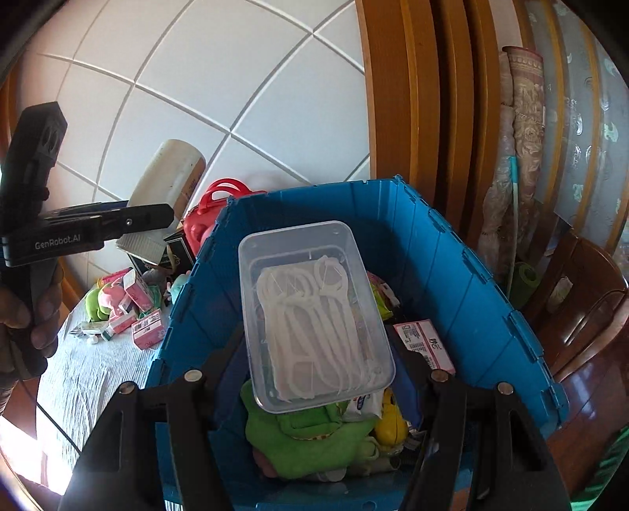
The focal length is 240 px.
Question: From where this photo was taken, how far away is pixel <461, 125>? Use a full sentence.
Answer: In this image, the depth of pixel <461, 125> is roughly 56.7 cm.

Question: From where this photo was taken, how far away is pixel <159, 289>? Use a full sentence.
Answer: Pixel <159, 289> has a depth from the camera of 72.4 cm.

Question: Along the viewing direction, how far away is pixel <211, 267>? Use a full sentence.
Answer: The z-distance from the camera to pixel <211, 267> is 36.0 cm.

